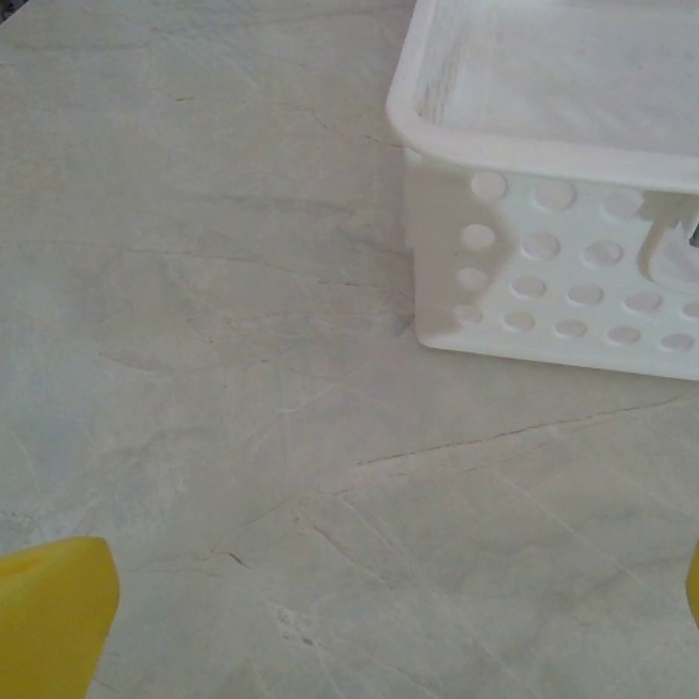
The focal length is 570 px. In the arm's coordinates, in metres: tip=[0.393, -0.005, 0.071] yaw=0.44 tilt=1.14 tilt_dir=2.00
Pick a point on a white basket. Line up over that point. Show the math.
White basket: pixel (565, 248)
Going straight down, the gripper lands at: (394, 644)
Error right in the picture: about 0.038 m
Error up in the picture: about 0.068 m
Picture right, in the arm's axes = (cos(yaw), sin(yaw)) = (cos(0.44), sin(0.44)) = (0.905, 0.426)
Picture up, in the arm's axes = (-sin(yaw), cos(yaw)) = (-0.426, 0.905)
Move = error right * picture right + error up * picture up = 0.038 * (0.905, 0.426) + 0.068 * (-0.426, 0.905) = (0.005, 0.078) m
New position = tip + move = (0.393, -0.005) + (0.005, 0.078) = (0.398, 0.073) m
Length of the move = sqrt(0.005^2 + 0.078^2) = 0.078 m
Lined up to begin with (within 0.02 m)? 0.078 >= 0.02, so no
